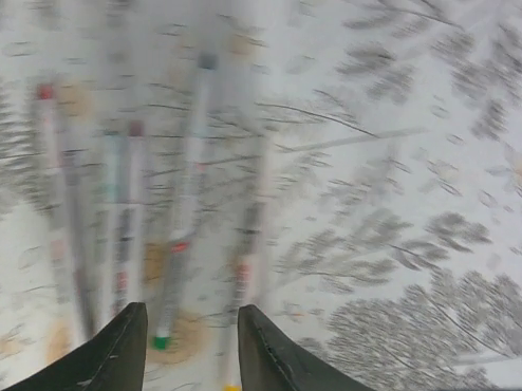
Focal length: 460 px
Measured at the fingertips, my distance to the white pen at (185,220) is 69 mm.
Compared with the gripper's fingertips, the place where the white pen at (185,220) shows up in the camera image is higher.
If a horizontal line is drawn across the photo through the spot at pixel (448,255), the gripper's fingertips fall below it.
